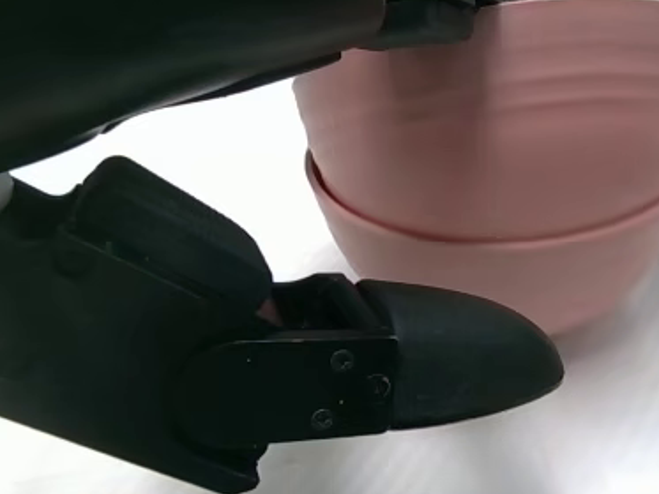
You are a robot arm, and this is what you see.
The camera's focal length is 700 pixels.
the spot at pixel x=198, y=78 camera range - 76 mm.
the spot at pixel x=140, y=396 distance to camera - 92 mm.
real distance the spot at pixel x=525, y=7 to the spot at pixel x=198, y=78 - 81 mm.
